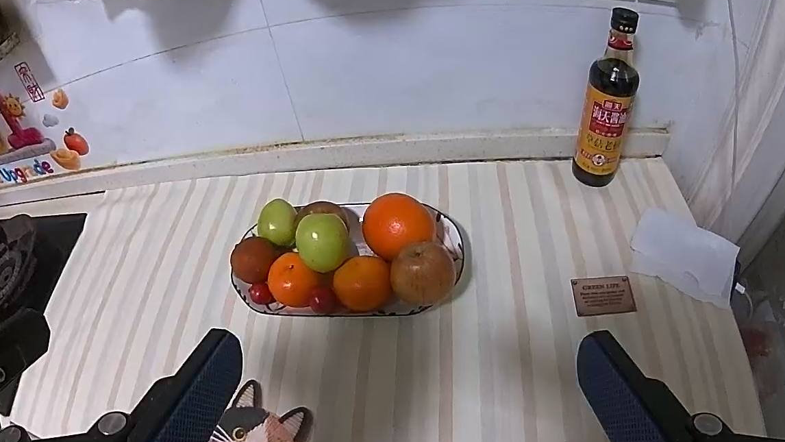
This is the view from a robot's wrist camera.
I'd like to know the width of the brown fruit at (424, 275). roughly 6.1 centimeters
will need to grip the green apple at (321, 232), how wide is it roughly 5.3 centimeters
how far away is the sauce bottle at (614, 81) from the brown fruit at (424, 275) roughly 30.6 centimeters
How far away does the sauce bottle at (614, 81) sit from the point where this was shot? roughly 42.7 centimeters
